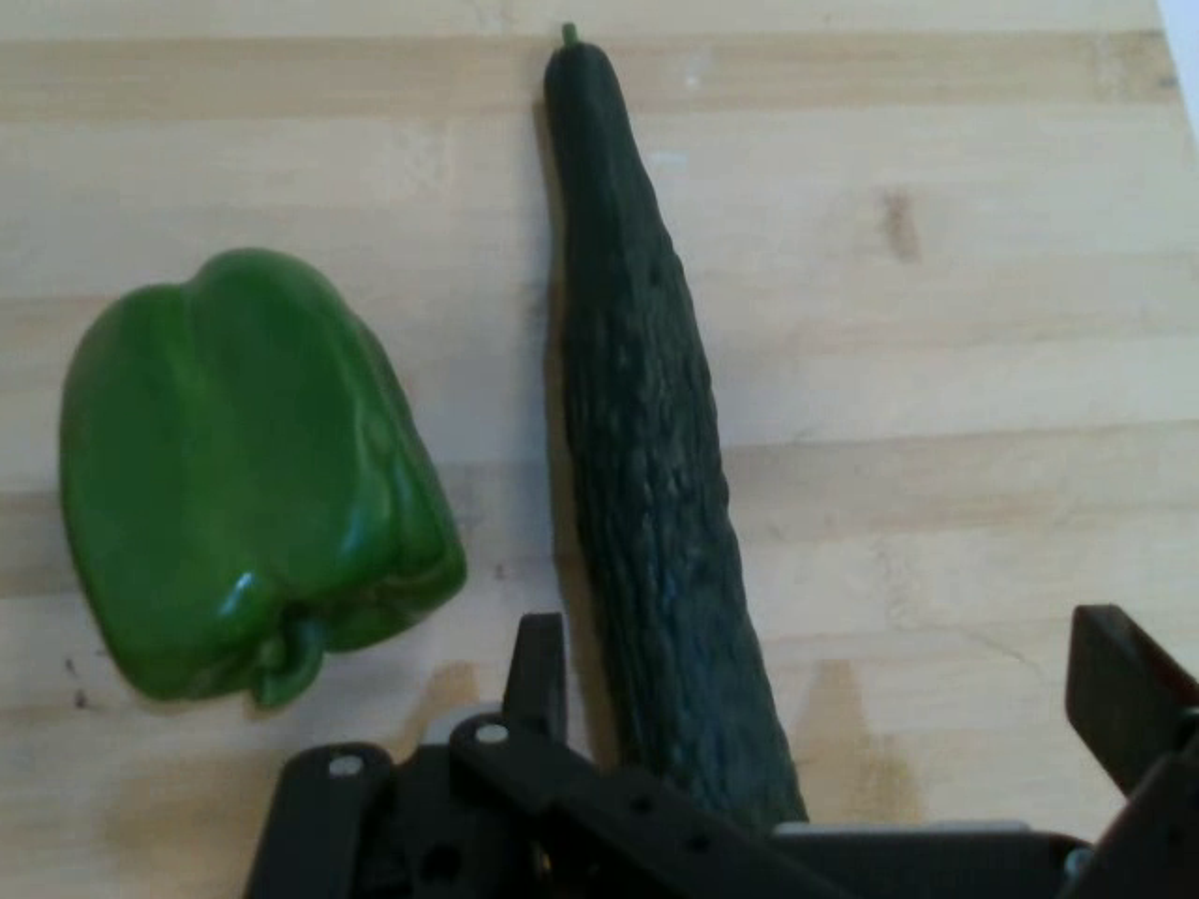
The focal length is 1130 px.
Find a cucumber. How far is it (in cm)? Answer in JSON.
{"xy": [697, 720], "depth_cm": 22.7}
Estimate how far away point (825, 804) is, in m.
0.26
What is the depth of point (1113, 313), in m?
0.30
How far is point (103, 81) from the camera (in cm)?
28.9
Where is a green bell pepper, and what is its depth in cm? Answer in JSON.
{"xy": [255, 510], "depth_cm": 20.4}
